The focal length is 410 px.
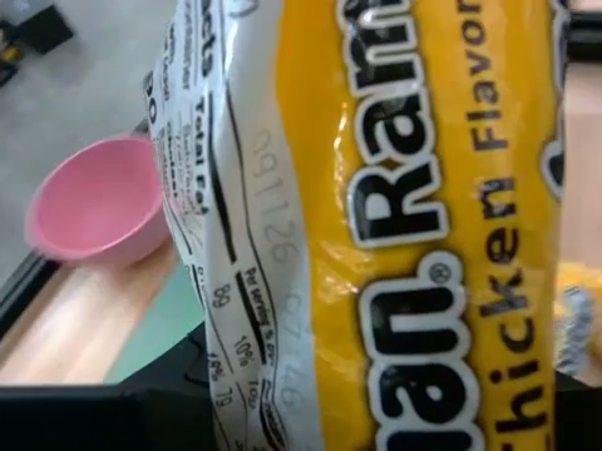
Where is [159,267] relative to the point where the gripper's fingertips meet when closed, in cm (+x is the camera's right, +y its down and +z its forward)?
(-15.1, 2.3, 30.1)

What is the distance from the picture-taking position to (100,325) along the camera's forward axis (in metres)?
0.383

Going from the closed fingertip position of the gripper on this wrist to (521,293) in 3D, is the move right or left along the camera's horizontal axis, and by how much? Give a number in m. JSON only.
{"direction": "right", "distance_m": 0.022}

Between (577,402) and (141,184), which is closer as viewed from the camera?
(577,402)

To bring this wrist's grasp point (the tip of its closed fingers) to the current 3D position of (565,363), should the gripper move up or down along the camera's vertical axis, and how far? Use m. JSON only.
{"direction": "down", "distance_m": 0.068}

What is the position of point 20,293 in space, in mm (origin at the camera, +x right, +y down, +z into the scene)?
(-288, 70, 403)

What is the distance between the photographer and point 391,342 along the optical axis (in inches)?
2.09

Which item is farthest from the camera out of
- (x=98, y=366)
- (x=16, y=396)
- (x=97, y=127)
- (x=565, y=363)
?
(x=97, y=127)

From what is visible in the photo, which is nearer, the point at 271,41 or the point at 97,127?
the point at 271,41

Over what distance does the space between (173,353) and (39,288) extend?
17.19 inches

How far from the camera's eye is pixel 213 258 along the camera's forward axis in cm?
6.7

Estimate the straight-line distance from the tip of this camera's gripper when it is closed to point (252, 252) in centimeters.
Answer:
5.1

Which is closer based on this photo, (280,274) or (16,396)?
(16,396)

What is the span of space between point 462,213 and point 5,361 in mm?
466

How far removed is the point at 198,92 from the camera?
6.8 cm

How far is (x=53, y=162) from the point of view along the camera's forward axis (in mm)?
1983

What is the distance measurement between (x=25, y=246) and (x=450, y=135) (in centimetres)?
201.8

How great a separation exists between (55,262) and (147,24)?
2.724 m

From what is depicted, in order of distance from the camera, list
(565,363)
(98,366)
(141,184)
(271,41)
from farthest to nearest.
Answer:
(141,184), (98,366), (565,363), (271,41)

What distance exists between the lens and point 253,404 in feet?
0.212

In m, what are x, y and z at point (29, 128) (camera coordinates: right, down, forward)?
(-1.516, -0.543, 2.202)

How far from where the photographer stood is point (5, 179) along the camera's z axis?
1966mm

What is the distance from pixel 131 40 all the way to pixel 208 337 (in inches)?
117.09

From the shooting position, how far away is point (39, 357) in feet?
1.227

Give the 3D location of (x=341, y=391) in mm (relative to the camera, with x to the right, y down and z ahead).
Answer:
(6, 23, 56)

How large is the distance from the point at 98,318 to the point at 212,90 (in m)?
0.389

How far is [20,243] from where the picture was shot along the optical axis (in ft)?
5.557
